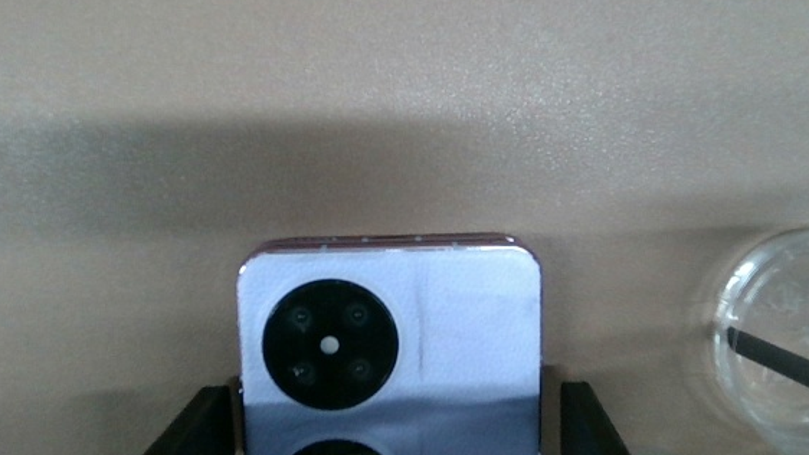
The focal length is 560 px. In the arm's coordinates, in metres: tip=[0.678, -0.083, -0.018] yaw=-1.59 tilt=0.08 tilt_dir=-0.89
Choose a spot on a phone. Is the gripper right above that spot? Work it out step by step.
Phone: pixel (393, 350)
Spot straight below the gripper: (397, 393)
Offset right in the image ~ 0.000 m
Offset up in the image ~ 0.023 m
Image right, in the arm's axes = (cos(yaw), sin(yaw)) = (cos(-1.59), sin(-1.59)) = (-0.019, -1.000)
Image up, in the arm's axes = (-sin(yaw), cos(yaw)) = (1.000, -0.019)
Move = offset right * image right + offset up * image up = 0.000 * (-0.019, -1.000) + 0.023 * (1.000, -0.019) = (0.023, 0.000) m
New position = tip + move = (0.678, -0.083) + (0.023, 0.000) = (0.701, -0.083) m
Distance to move = sqrt(0.023**2 + 0.000**2) = 0.023 m
Lined up (within 0.02 m)? 0.023 >= 0.02, so no
